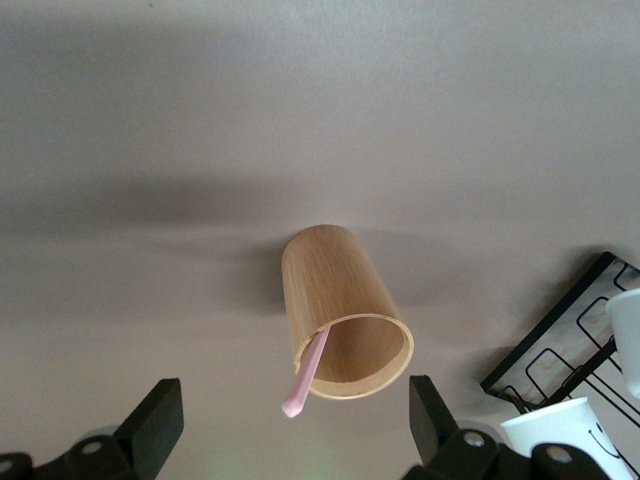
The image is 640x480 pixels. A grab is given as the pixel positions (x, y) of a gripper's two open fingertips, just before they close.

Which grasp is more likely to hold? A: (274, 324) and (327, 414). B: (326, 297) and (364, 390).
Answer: A

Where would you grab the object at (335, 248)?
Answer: [[290, 371], [416, 345]]

